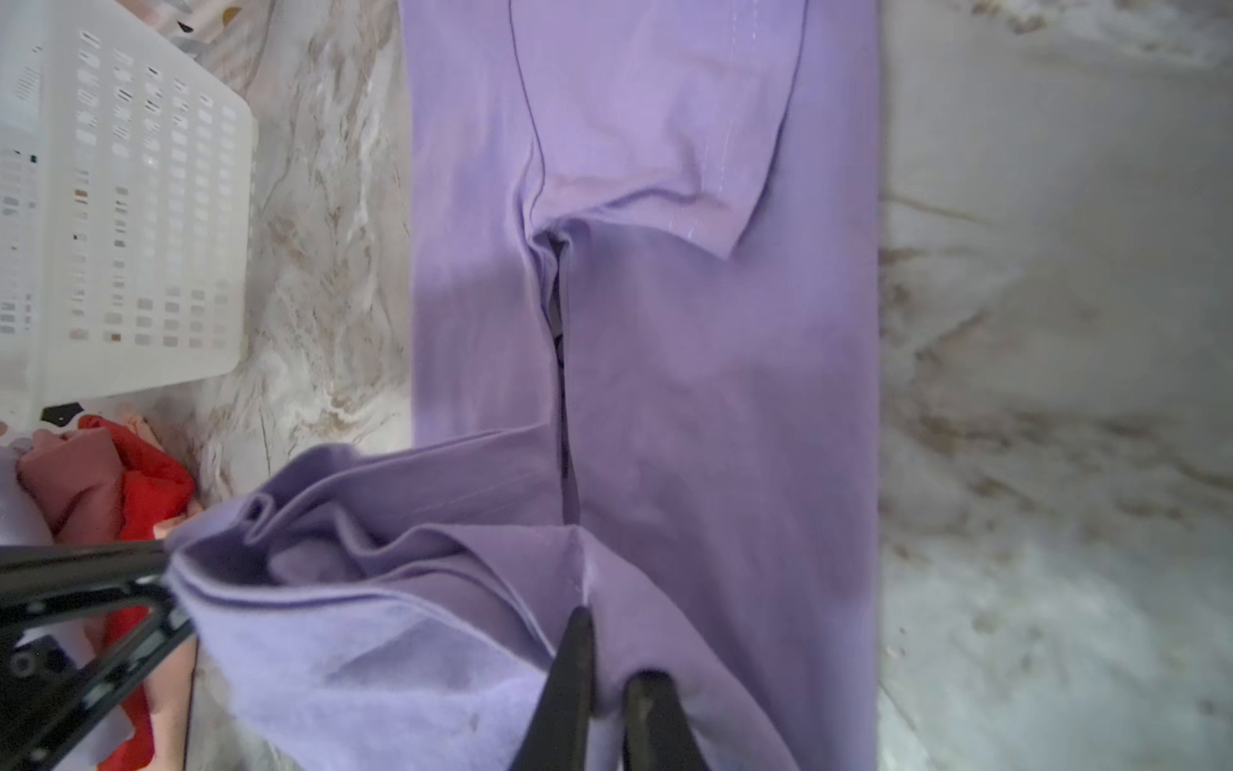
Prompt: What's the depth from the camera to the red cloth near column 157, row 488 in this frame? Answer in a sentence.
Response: In this image, the depth of the red cloth near column 157, row 488 is roughly 36.0 centimeters.

